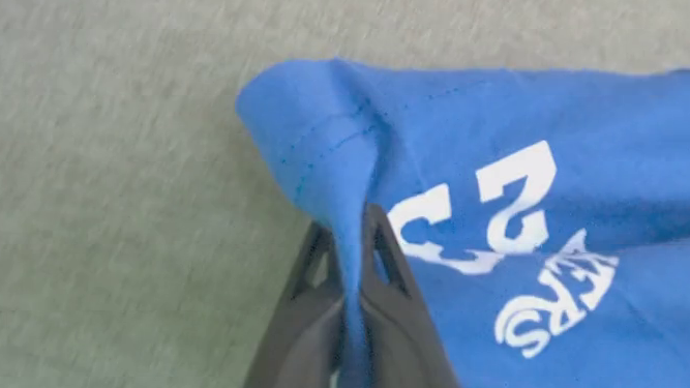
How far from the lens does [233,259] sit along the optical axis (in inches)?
4.74

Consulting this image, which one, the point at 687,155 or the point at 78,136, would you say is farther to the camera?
the point at 687,155

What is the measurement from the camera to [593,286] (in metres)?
0.13

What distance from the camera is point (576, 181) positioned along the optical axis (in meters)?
0.14

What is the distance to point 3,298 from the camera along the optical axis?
0.347ft

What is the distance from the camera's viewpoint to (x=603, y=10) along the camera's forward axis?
15.9 centimetres

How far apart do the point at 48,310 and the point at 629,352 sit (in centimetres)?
14.3

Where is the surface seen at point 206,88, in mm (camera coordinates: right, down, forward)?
(-33, -25, 118)

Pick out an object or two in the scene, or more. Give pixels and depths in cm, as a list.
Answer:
- garment (603, 326): 13.1 cm

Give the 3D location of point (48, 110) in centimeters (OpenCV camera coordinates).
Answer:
(-6.5, -1.8, 10.7)

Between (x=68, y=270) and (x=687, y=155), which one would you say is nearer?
(x=68, y=270)

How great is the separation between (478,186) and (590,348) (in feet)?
0.17

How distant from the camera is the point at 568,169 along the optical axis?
0.14 meters

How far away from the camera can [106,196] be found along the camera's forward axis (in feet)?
0.36

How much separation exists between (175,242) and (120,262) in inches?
0.50

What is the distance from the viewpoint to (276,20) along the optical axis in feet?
0.41
